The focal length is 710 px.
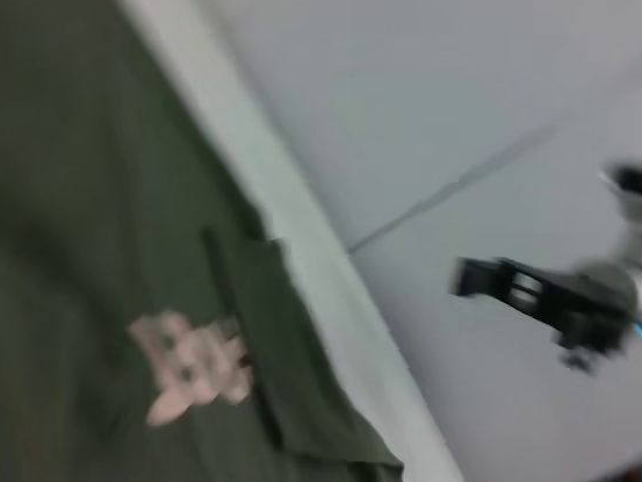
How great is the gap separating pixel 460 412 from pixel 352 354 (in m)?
0.260

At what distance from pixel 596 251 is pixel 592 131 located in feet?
0.481

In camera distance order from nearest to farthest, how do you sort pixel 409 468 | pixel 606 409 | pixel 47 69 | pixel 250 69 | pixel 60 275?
pixel 60 275 < pixel 47 69 < pixel 409 468 < pixel 606 409 < pixel 250 69

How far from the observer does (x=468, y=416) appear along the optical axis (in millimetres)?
890

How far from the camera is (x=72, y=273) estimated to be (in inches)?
12.98

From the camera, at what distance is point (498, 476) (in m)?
0.872

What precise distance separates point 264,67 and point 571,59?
410 millimetres

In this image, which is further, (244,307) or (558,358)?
(558,358)

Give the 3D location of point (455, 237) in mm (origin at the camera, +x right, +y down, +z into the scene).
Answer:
(173, -4, 917)

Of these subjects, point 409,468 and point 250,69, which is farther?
point 250,69

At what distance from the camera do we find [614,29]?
88.4 cm

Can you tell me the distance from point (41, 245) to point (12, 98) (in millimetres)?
107

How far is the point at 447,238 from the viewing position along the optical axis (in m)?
0.920

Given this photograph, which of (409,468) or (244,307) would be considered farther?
(409,468)

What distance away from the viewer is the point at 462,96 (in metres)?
0.929

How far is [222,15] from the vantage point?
103.9 centimetres

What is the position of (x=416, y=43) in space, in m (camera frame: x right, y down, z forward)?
(0.127, -0.264, 0.953)

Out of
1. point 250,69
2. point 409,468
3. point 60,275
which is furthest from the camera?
point 250,69

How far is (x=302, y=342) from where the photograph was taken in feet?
1.732

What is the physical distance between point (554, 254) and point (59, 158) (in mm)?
657

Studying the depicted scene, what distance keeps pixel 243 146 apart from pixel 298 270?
6.97 inches

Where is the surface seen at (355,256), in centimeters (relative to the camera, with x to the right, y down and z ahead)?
(4.7, 2.0, 95.2)

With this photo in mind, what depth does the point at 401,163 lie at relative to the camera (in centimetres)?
94.5
